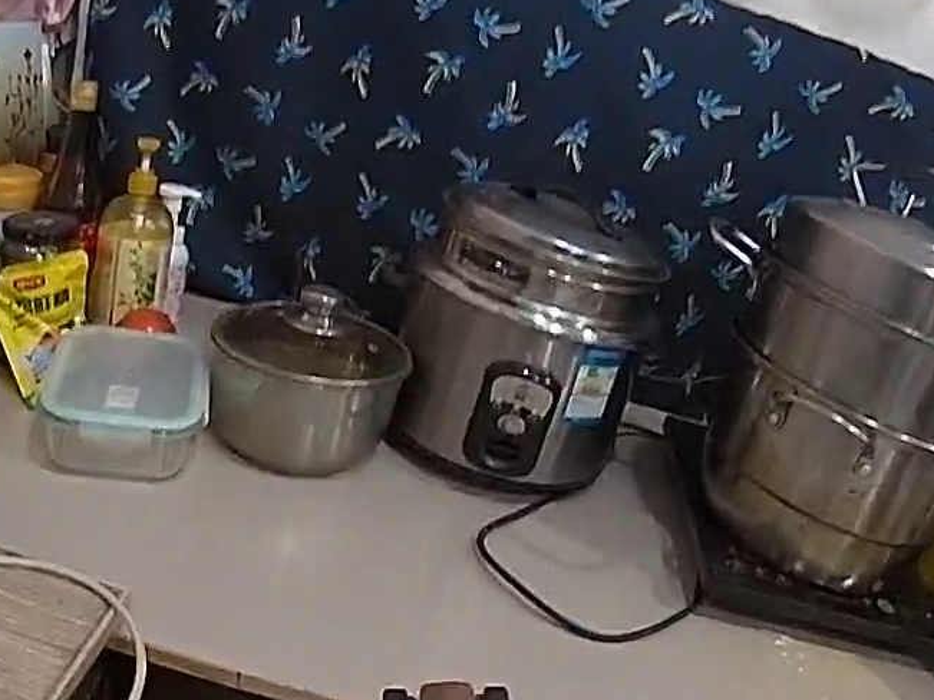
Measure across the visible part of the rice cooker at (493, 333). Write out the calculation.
Physical span ≈ 22.8 cm
Edges: (403, 319), (639, 358)
Apparent span = √((639 - 403)² + (358 - 319)²) = 239 px
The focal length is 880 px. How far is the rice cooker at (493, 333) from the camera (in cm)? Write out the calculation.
Depth = focal length · physical span / apparent span = 880 · 22.8 / 239 = 83.9 cm
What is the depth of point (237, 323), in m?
0.789
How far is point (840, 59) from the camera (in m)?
0.859
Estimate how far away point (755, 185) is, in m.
0.946
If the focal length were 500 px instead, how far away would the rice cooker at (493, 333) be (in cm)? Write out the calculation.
Depth = focal length · physical span / apparent span = 500 · 22.8 / 239 = 47.7 cm
